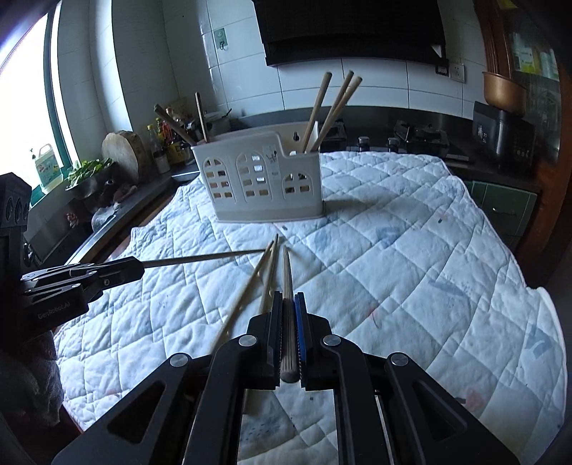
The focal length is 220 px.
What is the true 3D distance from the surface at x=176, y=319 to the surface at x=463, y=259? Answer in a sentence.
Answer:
The Euclidean distance from the surface at x=176, y=319 to the surface at x=463, y=259 measures 37.2 centimeters.
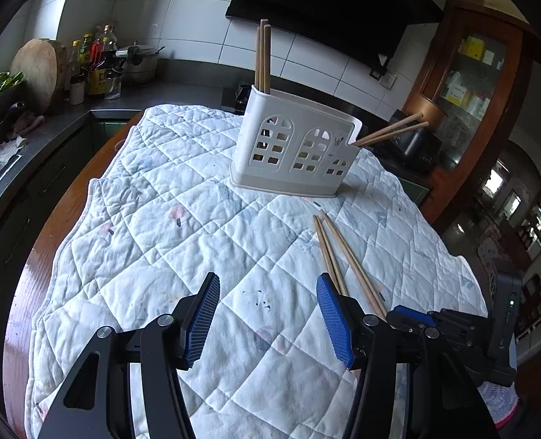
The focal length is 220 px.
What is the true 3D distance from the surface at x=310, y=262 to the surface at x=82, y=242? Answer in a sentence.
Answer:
The Euclidean distance from the surface at x=310, y=262 to the surface at x=82, y=242 measures 26.8 centimeters.
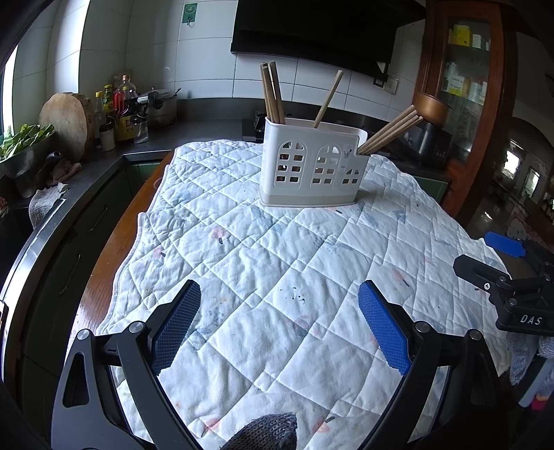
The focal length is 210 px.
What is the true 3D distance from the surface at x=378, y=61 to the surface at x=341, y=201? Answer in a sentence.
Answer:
The Euclidean distance from the surface at x=378, y=61 to the surface at x=341, y=201 measures 110.7 centimeters.
